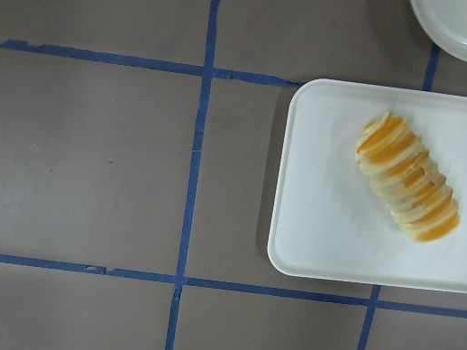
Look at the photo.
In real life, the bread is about 146 mm long.
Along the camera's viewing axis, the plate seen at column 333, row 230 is 486 mm out.
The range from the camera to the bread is 427 mm.
